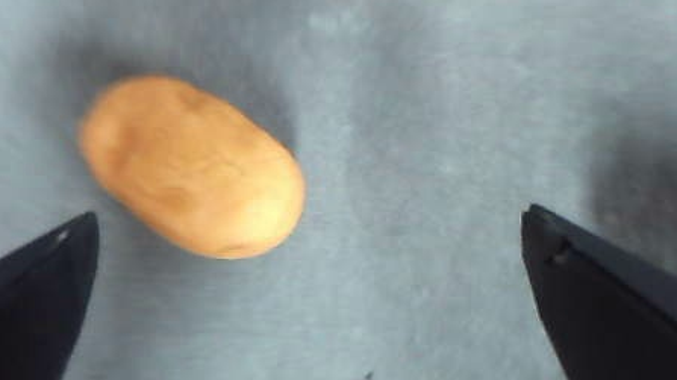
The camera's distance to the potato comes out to 26 cm.
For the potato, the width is 6 cm.
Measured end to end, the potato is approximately 10 cm.
